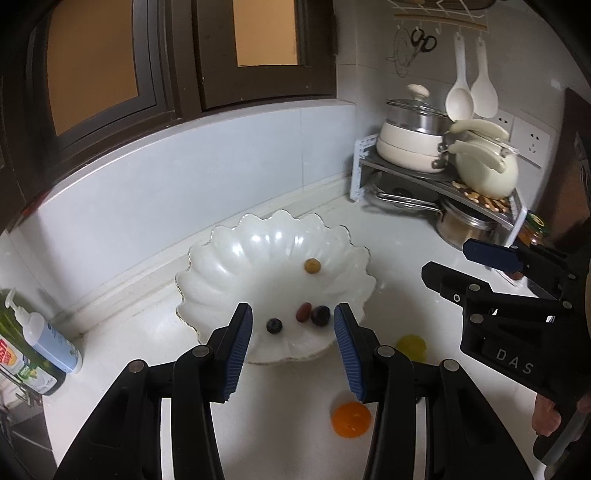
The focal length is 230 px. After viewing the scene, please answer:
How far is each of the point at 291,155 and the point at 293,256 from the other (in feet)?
0.693

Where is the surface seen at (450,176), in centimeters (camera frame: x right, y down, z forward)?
(35.0, -16.4, 39.6)

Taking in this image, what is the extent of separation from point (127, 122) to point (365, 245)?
0.548 meters

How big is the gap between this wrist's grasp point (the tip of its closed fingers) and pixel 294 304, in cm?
21.4

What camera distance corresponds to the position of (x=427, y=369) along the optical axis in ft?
0.217

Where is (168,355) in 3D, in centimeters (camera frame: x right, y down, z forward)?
(-18.6, 15.7, 27.9)

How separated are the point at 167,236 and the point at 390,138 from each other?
1.598ft

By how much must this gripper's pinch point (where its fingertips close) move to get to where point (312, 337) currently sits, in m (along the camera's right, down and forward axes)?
(0.026, 0.080, 0.155)

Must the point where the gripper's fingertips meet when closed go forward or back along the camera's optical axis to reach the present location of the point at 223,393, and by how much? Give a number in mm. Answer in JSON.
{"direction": "back", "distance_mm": 66}

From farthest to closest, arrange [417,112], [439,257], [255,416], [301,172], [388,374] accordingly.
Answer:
[301,172]
[439,257]
[417,112]
[255,416]
[388,374]

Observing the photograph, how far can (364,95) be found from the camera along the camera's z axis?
0.467 metres

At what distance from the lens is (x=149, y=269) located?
0.357 meters

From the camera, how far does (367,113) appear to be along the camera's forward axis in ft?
1.674

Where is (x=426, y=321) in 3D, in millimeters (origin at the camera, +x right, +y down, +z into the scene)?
(212, 113, 302)

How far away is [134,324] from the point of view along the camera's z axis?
31.5 cm

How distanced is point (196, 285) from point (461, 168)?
55.9cm

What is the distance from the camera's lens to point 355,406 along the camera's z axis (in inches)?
7.86

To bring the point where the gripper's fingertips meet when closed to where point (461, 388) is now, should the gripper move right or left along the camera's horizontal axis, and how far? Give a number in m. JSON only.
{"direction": "right", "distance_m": 0.057}

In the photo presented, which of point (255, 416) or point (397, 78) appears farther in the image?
point (397, 78)

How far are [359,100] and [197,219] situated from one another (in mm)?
481

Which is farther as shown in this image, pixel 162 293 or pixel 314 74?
pixel 314 74

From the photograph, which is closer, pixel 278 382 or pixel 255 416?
pixel 255 416

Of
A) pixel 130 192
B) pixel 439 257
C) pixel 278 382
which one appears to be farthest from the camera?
pixel 439 257

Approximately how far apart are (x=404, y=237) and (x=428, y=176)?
0.145 metres

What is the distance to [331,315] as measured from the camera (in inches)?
12.12

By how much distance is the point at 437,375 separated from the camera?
0.061m

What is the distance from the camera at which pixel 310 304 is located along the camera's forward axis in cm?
31.9
